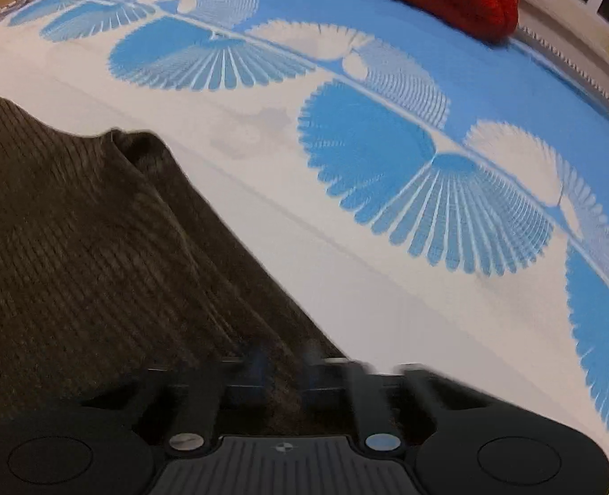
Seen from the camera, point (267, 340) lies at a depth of 144 mm.
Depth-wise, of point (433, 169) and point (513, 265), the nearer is point (513, 265).
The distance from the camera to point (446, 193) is 264 mm.
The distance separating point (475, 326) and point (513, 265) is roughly 75 mm.
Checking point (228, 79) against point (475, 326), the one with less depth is point (475, 326).
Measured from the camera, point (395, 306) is 205 mm away.
